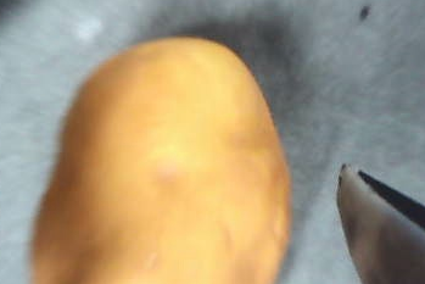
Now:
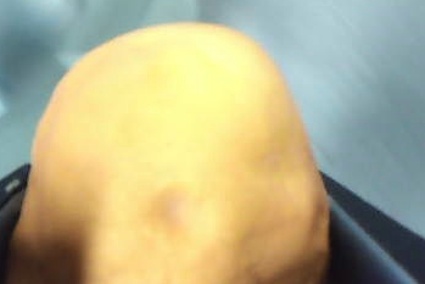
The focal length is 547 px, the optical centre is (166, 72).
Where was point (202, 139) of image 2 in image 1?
moved
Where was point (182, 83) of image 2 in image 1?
moved
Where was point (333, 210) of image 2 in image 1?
on the gripper
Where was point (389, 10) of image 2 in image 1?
out of view
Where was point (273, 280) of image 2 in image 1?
moved
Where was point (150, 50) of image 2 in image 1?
moved
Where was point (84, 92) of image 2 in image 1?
moved
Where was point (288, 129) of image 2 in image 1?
moved
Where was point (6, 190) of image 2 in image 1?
on the gripper
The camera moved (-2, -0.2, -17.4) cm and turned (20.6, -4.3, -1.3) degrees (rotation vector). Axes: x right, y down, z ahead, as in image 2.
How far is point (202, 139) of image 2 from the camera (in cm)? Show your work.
In image 1: it moved, so can't triangulate
Depth ≈ 8.3 cm
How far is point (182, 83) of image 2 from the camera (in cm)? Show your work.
In image 1: it moved, so can't triangulate
Depth ≈ 9.0 cm
